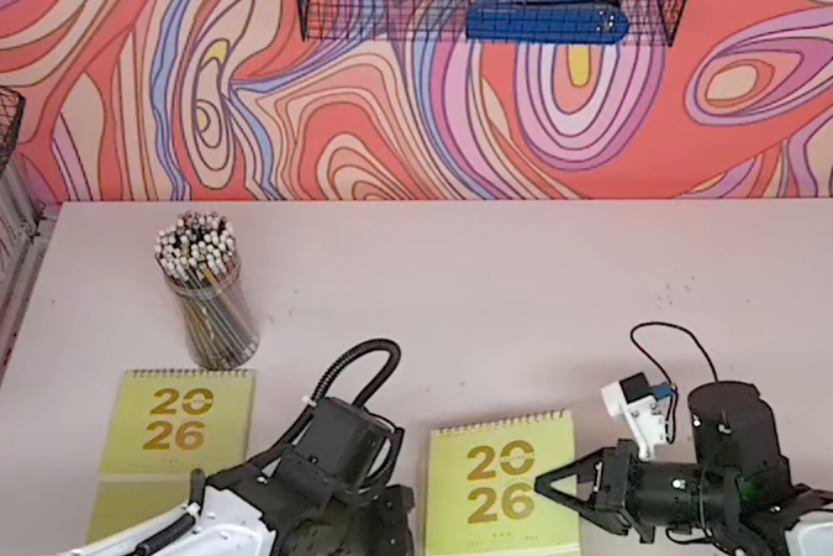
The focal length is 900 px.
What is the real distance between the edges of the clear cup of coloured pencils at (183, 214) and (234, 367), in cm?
19.3
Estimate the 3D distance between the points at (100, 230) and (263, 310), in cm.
27.7
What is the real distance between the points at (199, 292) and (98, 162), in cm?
36.0
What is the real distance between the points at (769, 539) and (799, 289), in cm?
54.9
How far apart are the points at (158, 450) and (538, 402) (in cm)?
42.1
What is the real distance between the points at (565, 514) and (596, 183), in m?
0.549
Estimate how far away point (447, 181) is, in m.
1.245
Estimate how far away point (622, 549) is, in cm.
91.8
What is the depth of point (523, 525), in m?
0.837
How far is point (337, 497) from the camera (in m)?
0.746
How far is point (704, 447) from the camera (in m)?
0.745
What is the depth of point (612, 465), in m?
0.813
